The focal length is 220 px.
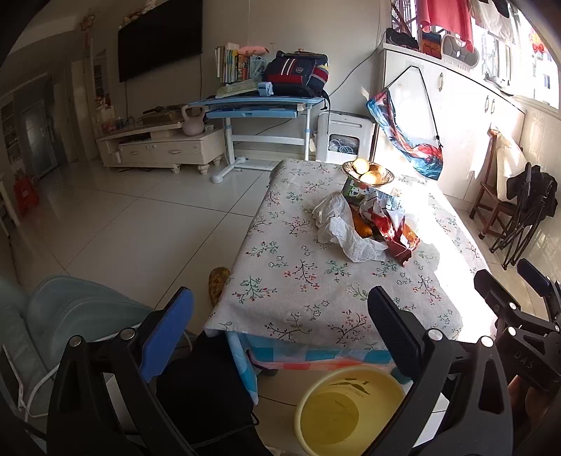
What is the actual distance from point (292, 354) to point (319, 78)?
1205 mm

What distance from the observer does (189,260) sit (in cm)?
90.4

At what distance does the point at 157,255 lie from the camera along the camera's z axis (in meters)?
0.93

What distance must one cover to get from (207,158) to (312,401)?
1580 millimetres

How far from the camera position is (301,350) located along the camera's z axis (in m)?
0.31

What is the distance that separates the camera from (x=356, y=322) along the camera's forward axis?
0.798 ft

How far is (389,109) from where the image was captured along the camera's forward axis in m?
1.00

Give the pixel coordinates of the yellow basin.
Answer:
[347,410]

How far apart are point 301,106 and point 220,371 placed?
1.16m

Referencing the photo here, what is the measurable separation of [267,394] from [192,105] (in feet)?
4.93

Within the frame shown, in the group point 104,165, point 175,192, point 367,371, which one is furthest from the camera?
point 104,165

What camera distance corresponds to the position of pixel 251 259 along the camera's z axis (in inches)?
12.90

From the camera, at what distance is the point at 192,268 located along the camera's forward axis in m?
0.87

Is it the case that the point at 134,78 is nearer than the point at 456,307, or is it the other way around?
the point at 456,307

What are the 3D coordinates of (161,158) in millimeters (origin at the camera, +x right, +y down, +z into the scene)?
(-995, -583, 1567)

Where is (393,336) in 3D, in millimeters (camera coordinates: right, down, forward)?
(51, 48, 78)

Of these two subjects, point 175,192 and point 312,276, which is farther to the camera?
point 175,192

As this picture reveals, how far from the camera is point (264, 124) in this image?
1.53 meters
